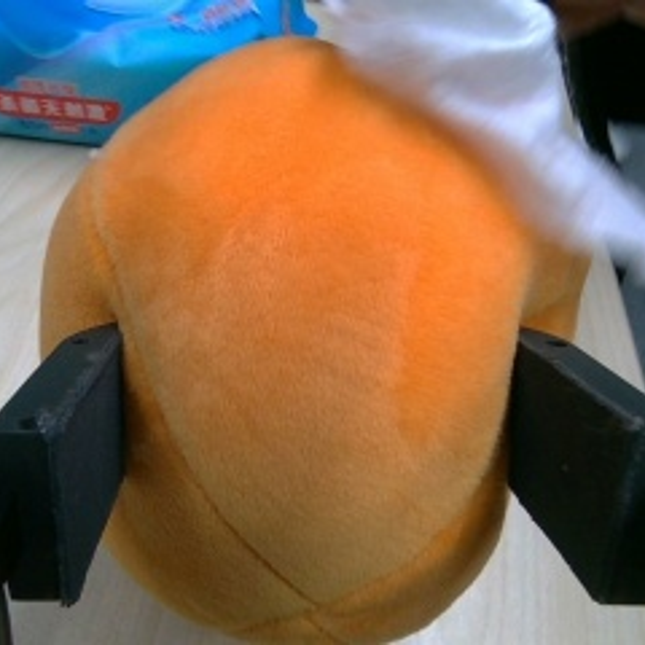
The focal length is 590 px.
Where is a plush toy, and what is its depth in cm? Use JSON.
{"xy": [307, 310], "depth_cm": 7.6}
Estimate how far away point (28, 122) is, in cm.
26.5
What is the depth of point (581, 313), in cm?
23.3
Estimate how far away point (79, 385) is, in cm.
7.4
